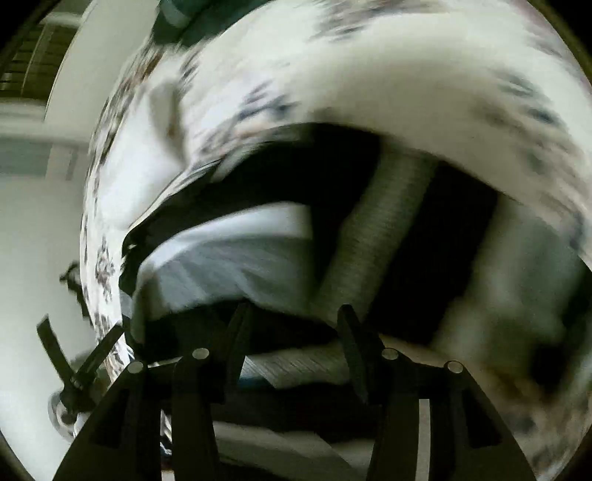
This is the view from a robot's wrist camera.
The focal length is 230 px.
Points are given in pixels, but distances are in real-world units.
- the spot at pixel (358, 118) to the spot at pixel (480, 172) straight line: 11.1 cm
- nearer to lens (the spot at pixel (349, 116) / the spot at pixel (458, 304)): the spot at pixel (458, 304)
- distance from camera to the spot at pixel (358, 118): 16.5 cm
